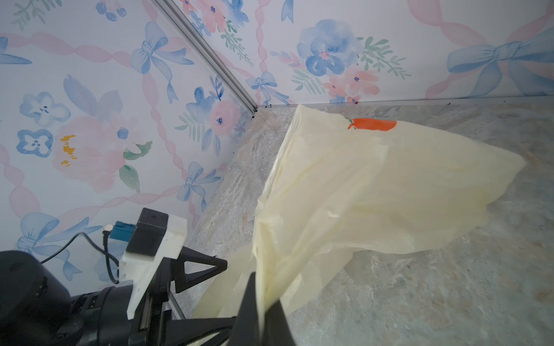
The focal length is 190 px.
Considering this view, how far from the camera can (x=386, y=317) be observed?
0.321m

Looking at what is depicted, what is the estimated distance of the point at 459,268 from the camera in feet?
0.982

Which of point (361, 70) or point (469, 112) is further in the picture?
point (361, 70)

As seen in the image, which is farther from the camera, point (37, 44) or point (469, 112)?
point (37, 44)

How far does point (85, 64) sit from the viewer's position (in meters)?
0.473

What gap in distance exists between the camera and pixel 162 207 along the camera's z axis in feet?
2.199

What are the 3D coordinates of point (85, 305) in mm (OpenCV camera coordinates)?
(-170, 117, 183)

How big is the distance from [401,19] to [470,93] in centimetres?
21.0

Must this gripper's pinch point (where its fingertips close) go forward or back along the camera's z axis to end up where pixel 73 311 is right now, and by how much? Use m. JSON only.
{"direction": "forward", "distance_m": 0.083}

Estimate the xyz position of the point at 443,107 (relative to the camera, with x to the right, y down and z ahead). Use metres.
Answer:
(0.380, -0.130, 0.410)

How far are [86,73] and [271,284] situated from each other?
65.3cm

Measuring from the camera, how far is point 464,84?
1.282ft

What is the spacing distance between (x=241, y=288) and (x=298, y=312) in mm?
167

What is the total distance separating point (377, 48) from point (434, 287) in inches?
17.02

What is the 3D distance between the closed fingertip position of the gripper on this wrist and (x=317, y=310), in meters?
0.363

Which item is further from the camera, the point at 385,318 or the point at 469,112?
the point at 469,112

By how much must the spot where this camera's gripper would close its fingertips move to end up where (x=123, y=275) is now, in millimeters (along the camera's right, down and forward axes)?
(-131, 38, 85)

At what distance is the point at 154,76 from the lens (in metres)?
0.581

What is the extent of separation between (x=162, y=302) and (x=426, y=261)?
0.398 meters

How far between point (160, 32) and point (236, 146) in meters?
0.431

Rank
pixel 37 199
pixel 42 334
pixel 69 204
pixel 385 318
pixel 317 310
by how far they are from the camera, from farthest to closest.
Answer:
pixel 69 204 → pixel 37 199 → pixel 317 310 → pixel 385 318 → pixel 42 334

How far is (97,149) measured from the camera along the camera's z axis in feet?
1.700

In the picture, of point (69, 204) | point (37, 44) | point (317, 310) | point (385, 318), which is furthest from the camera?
point (69, 204)

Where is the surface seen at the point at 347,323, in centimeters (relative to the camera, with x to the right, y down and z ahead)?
(14.8, 25.0, 34.6)

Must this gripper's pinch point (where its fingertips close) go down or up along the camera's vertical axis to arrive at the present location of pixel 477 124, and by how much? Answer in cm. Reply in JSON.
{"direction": "up", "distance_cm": 13.6}

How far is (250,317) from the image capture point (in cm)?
6.6

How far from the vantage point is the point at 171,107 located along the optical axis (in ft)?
2.071
